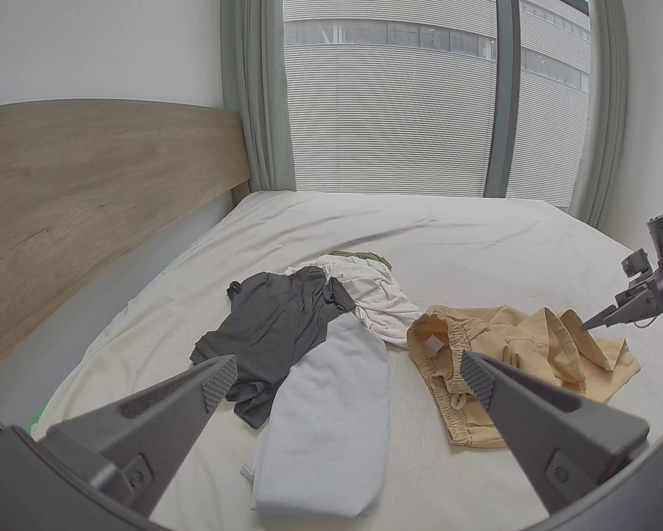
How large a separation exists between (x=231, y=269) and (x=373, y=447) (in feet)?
1.77

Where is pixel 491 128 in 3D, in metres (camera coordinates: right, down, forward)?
(1.082, -0.894, 1.278)

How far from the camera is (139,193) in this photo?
55.0 cm

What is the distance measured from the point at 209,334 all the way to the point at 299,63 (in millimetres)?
1493

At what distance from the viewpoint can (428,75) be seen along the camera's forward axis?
114.1 centimetres

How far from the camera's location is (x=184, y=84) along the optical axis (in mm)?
740

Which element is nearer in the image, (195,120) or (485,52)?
(195,120)

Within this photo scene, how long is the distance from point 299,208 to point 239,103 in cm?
71.5

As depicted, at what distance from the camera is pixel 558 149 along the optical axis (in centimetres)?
120.3

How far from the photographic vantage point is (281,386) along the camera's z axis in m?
0.33

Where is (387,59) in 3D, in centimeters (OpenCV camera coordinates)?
(32.3, -120.6, 111.0)

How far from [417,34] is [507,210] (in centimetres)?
117.5

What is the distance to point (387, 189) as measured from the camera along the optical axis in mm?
1513

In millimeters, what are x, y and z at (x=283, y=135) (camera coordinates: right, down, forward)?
(-270, -707, 1207)

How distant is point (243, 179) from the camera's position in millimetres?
1249

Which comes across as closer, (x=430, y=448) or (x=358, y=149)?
(x=430, y=448)

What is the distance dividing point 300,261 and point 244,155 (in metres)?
0.92

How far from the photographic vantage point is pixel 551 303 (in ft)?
1.56

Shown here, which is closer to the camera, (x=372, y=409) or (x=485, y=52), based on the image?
(x=372, y=409)

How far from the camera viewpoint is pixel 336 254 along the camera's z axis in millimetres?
700

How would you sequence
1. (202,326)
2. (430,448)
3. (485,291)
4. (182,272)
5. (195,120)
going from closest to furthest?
1. (430,448)
2. (202,326)
3. (485,291)
4. (182,272)
5. (195,120)

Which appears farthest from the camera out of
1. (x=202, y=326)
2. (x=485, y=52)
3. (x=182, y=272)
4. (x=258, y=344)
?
(x=485, y=52)

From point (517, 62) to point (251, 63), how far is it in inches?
61.96
